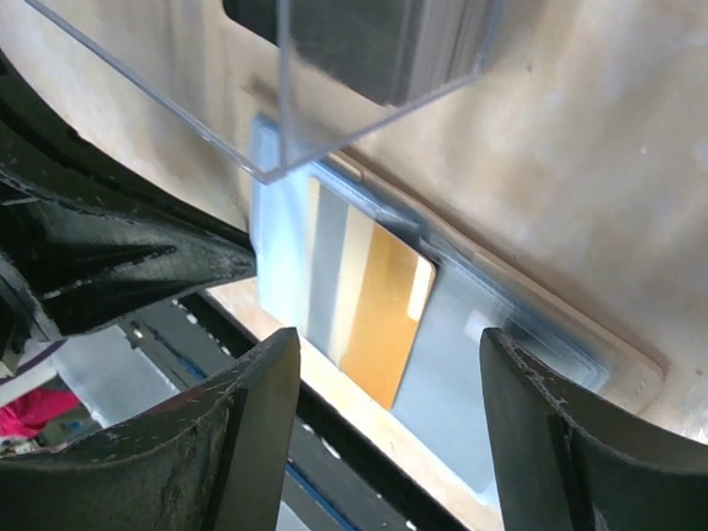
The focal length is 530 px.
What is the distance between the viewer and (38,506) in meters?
0.05

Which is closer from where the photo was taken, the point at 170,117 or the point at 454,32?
the point at 454,32

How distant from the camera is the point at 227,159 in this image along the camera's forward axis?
8.95 inches

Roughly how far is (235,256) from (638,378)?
6.13 inches

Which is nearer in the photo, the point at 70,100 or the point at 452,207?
the point at 452,207

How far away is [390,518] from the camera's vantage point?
11.20 inches

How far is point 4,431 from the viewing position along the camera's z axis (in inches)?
102.46

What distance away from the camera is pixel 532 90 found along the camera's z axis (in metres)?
0.12

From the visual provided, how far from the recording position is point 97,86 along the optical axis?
28.6 cm

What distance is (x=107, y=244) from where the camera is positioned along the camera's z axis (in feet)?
0.68

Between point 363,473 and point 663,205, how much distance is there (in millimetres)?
227

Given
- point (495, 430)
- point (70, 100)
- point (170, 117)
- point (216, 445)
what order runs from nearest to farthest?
point (216, 445), point (495, 430), point (170, 117), point (70, 100)

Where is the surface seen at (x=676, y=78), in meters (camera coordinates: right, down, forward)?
(0.061, -0.036, 0.095)

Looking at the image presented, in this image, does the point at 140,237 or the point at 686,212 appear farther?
the point at 140,237

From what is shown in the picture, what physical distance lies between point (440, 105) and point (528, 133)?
0.03 meters

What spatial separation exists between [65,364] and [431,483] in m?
0.74

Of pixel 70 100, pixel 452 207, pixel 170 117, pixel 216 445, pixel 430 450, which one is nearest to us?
pixel 216 445

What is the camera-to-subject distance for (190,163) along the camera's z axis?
0.827 ft

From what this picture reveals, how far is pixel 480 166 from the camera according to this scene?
13.7cm

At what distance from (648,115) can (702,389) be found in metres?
0.07

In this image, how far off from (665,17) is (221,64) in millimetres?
152

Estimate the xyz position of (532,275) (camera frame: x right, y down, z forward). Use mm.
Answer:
(49, 3, 141)

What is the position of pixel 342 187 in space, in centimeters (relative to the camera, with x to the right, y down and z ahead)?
(-0.3, -2.4, 16.9)
